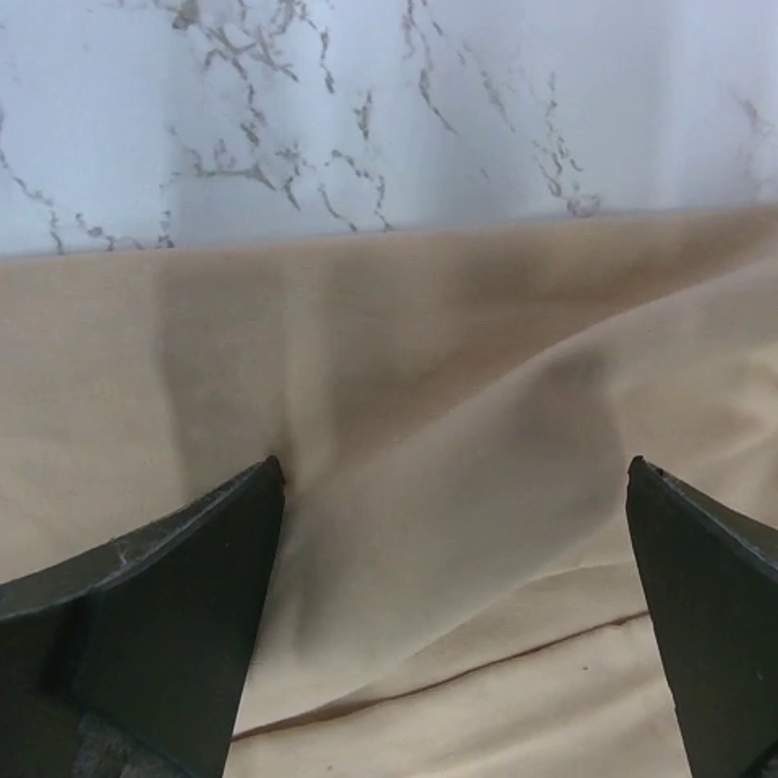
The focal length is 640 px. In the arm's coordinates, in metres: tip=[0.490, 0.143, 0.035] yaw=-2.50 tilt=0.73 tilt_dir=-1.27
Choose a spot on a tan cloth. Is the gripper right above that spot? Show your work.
Tan cloth: at (454, 389)
Spot straight below the gripper: (452, 478)
Offset right in the picture ≈ 0.004 m
Offset up in the picture ≈ 0.019 m
Picture right, in the arm's axes = (cos(yaw), sin(yaw)) = (cos(-2.50), sin(-2.50)) = (-0.801, -0.598)
Picture up, in the arm's axes = (-sin(yaw), cos(yaw)) = (0.598, -0.801)
Move = offset right × picture right + offset up × picture up = 0.004 × (-0.801, -0.598) + 0.019 × (0.598, -0.801) = (0.008, -0.018) m
Goal = tip + move = (0.490, 0.143) + (0.008, -0.018) = (0.498, 0.125) m
Distance to move = √(0.008² + (-0.018)²) = 0.01970 m
Lined up (within 0.02 m)? 0.01970 < 0.02, so yes
